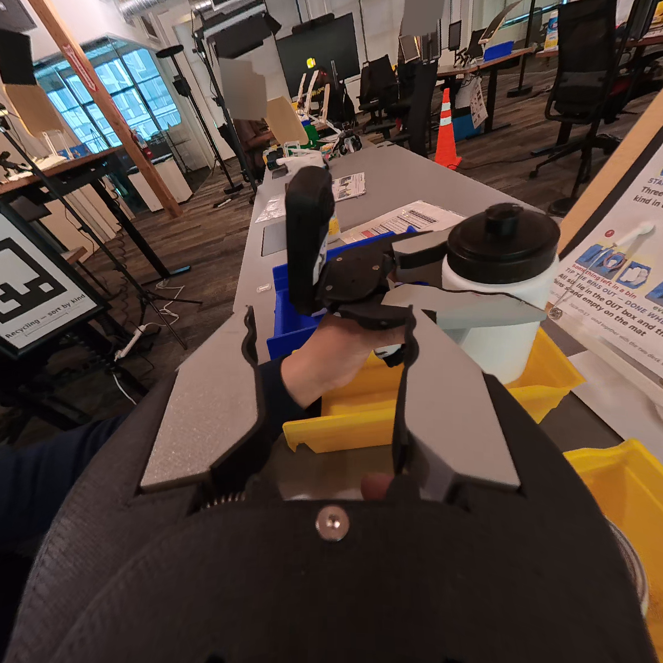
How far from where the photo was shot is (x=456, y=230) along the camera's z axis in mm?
203

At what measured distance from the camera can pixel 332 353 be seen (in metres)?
0.247

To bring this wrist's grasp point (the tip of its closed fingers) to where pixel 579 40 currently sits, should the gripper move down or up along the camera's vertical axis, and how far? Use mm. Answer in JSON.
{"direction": "up", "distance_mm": 1901}

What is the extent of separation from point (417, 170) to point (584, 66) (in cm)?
203.1

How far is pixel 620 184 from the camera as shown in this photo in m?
0.250

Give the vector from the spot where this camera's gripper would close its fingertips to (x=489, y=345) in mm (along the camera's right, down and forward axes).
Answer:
(122, 25, 60)

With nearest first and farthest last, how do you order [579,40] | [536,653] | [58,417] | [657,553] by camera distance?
1. [536,653]
2. [657,553]
3. [58,417]
4. [579,40]

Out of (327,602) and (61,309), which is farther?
(61,309)

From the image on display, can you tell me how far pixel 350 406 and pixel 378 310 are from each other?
0.742ft

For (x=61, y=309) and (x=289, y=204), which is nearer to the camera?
(x=289, y=204)

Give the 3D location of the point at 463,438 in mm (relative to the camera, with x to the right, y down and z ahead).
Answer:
(33, 27, 69)

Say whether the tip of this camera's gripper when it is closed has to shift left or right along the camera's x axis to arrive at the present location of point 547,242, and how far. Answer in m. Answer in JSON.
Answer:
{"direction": "right", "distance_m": 0.129}

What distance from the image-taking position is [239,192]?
4992mm

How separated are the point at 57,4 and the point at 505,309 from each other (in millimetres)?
7118

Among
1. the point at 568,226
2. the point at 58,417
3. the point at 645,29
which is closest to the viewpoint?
the point at 568,226

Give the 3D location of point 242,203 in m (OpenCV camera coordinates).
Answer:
(-1.414, -2.026, 4.405)

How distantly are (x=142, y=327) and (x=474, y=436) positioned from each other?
2267 mm

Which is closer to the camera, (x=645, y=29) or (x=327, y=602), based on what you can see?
(x=327, y=602)

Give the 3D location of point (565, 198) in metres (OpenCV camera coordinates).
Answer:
(1.693, -0.962, 2.010)

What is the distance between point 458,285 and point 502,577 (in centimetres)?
18.2

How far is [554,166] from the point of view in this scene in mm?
2499

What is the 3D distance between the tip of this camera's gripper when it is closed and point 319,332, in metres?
0.109

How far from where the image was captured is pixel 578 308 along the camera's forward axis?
0.260 m

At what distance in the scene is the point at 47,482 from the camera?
321mm

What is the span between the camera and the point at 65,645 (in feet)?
0.124

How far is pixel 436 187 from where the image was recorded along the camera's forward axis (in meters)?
0.890

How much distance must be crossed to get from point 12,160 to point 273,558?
5.983 meters
